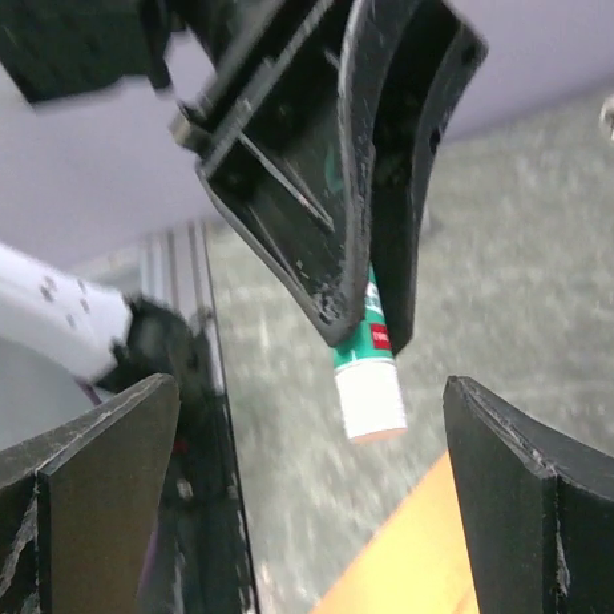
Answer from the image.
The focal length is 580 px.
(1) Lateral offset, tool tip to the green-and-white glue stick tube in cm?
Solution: Right: 1.6 cm
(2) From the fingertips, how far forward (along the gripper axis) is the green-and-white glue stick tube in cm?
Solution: 1.4 cm
